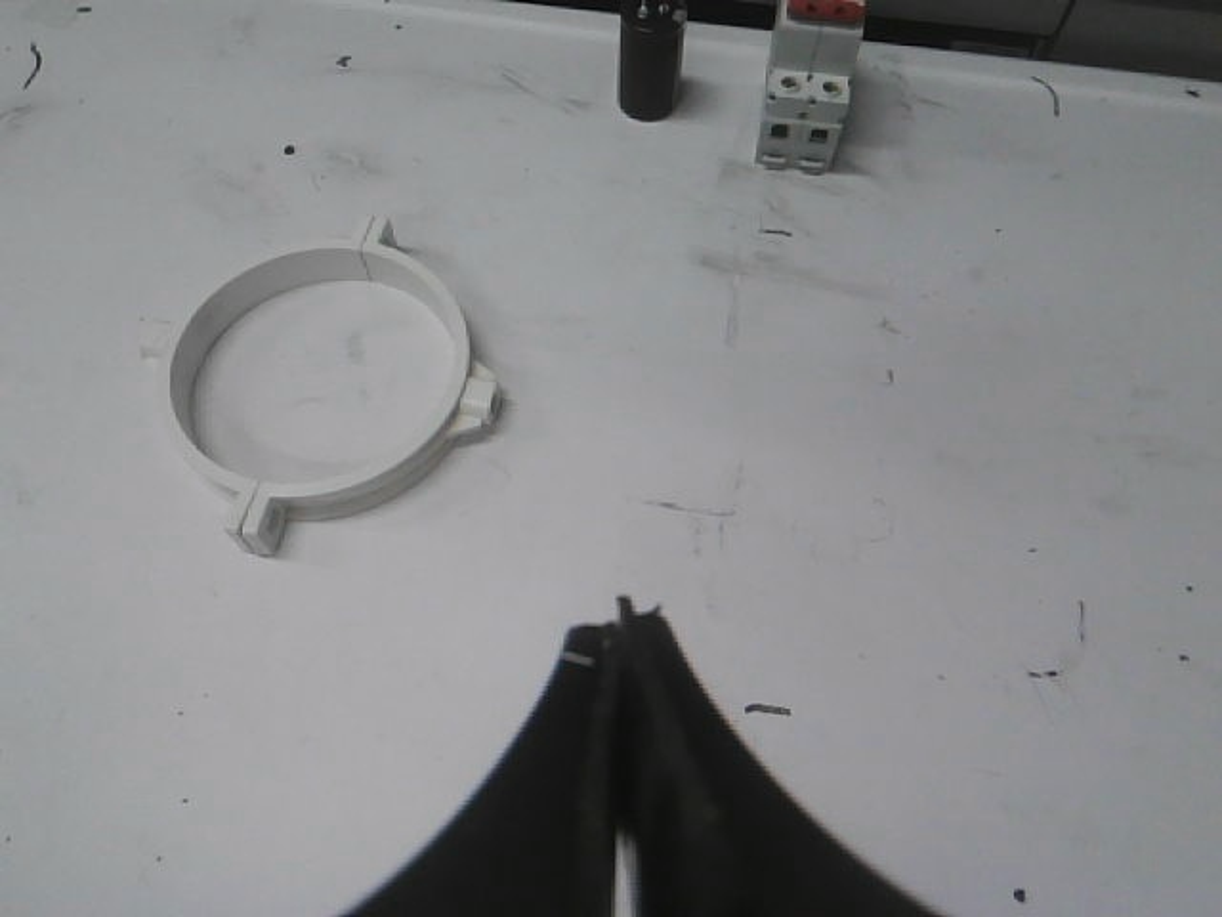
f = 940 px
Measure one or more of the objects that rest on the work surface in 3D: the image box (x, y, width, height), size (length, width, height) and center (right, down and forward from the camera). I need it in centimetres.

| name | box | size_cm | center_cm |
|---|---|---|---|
| white plastic ring | [160, 218, 340, 338] | [12.3, 12.0, 2.0] | [-11.6, -3.4, 38.0] |

